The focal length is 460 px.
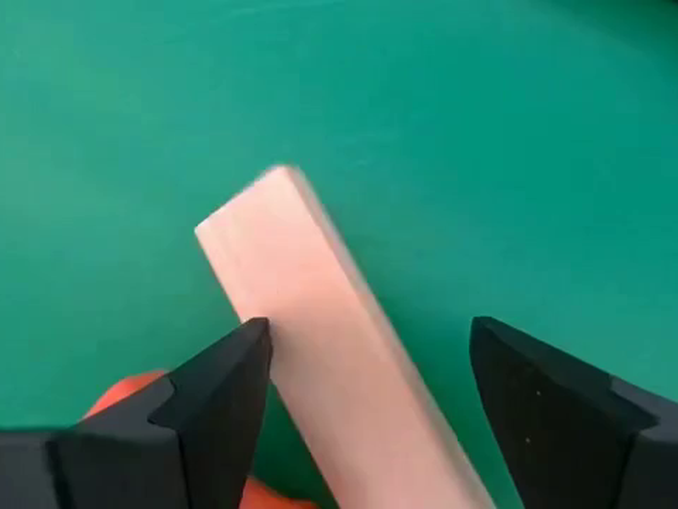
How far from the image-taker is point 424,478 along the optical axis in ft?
0.323

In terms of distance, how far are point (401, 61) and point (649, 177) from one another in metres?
0.073

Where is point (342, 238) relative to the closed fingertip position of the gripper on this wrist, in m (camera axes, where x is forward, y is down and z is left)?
(0.010, -0.023, 0.006)

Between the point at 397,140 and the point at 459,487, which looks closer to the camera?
the point at 459,487

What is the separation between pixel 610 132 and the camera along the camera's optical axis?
125 millimetres

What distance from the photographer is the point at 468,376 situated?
4.52 inches

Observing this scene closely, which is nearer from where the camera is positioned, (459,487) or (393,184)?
(459,487)

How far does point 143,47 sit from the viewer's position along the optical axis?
0.130m

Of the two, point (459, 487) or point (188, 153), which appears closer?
point (459, 487)

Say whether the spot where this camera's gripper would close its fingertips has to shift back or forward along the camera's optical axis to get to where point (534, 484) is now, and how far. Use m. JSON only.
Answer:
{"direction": "back", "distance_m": 0.030}

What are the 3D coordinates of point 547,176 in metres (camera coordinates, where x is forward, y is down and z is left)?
(0.123, -0.021, -0.055)

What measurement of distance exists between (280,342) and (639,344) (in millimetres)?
90

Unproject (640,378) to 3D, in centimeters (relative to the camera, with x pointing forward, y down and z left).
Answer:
(11.4, 3.0, -7.4)

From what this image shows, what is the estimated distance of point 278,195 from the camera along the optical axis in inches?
4.25

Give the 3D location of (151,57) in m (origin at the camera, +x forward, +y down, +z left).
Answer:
(0.129, -0.057, 0.054)

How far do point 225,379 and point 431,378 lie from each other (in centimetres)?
6.1

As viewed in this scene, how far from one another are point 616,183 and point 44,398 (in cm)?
16.0

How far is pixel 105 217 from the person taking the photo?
12.2cm

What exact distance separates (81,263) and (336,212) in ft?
0.230

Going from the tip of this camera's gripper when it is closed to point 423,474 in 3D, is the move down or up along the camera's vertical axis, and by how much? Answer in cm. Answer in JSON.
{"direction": "down", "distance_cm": 2.8}

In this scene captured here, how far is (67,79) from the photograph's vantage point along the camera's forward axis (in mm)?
129

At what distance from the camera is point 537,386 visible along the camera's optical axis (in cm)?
7.8

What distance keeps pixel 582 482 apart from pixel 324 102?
0.341 feet

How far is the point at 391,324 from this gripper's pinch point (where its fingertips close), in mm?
10

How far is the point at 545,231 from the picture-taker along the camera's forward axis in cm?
12.0
